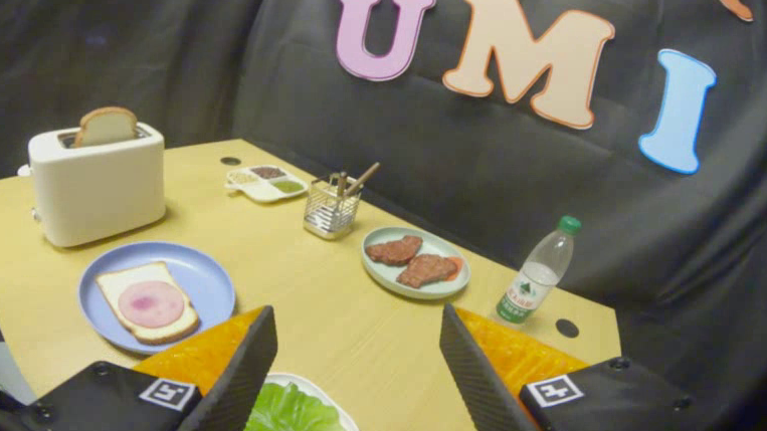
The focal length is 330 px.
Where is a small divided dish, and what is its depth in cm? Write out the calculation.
Pixel: (264, 183)
Endpoints: (225, 184), (307, 184)
Size in the image = 307 - 225 = 82 px
Physical size ≈ 19.2 cm
Depth = focal length · physical size / size in the image = 330 · 19.2 / 82 = 77.3 cm
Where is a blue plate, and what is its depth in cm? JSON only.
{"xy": [209, 278], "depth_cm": 40.1}
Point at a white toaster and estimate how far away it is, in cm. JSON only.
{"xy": [97, 191], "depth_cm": 34.9}
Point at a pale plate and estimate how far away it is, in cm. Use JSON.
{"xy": [392, 278], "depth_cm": 52.5}
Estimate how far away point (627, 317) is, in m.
0.546
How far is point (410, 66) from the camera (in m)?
0.749
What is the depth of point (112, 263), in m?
0.338
